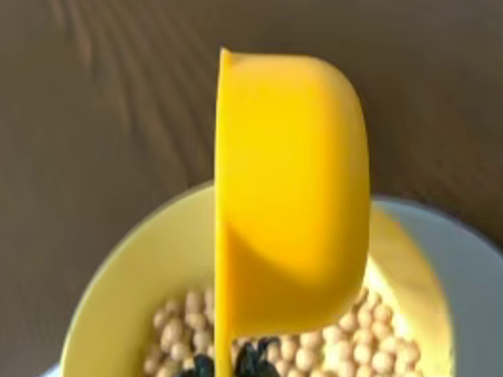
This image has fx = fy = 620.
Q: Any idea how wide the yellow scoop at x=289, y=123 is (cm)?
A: About 2.9 cm across.
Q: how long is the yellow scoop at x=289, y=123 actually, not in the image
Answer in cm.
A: Probably 5.5 cm.
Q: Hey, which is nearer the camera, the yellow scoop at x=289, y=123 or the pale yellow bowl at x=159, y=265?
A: The yellow scoop.
